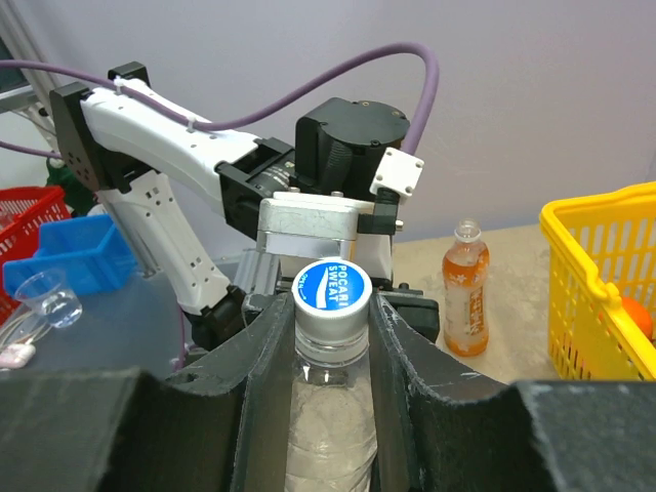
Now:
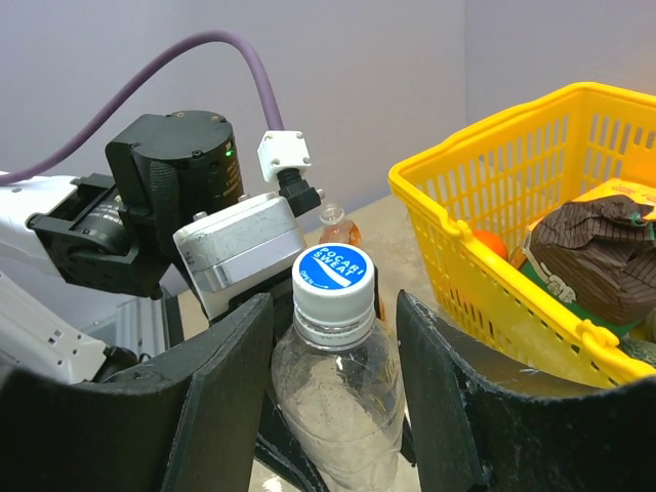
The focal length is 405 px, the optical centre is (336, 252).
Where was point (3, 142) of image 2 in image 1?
[203, 88]
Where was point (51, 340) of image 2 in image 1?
[192, 264]
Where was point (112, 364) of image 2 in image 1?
[229, 299]
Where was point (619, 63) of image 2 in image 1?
out of view
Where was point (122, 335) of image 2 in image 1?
[241, 276]
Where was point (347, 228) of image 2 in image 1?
[479, 249]
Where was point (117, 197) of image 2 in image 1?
[287, 163]
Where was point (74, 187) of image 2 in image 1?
[255, 145]
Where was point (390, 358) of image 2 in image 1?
hidden
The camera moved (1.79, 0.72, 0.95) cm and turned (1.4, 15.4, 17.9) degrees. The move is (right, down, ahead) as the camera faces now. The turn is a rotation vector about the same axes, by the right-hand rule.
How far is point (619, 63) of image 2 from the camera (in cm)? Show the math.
Same point in image 1: out of view, so can't triangulate
Estimated depth ≈ 52.4 cm
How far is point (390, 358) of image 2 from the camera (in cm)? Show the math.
Same point in image 1: hidden, so can't triangulate
Estimated depth ≈ 15.5 cm
